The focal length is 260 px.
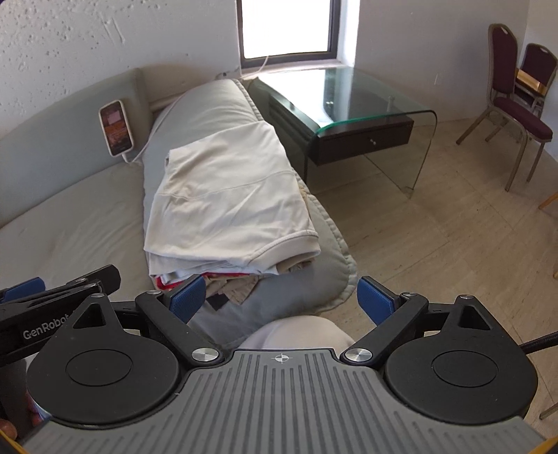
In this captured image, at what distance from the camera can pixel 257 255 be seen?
29.3 centimetres

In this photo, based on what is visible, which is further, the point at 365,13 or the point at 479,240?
the point at 479,240

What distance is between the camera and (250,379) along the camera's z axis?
1.94 inches

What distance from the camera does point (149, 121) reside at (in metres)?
0.678

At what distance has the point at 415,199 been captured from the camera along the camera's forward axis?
1064 mm

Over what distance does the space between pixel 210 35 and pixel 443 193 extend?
120.5 cm

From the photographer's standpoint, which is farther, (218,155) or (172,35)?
(172,35)

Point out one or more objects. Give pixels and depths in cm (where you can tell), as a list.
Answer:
- tiled floor (436, 251): 89.1 cm
- glass side table (349, 101)

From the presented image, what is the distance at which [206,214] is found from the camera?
0.342 metres

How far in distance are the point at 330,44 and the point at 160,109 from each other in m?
0.791

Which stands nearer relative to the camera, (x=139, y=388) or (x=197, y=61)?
(x=139, y=388)

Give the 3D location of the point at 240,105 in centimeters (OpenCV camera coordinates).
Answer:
(-11.5, -29.8, 61.2)

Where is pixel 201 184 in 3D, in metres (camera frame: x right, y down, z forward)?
(-0.125, -0.056, 0.373)

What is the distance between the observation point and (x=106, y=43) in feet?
1.723

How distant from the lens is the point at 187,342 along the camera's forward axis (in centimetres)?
6.2

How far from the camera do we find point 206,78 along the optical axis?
2.581 feet

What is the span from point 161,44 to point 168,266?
749 mm

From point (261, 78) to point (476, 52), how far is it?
5.218 ft
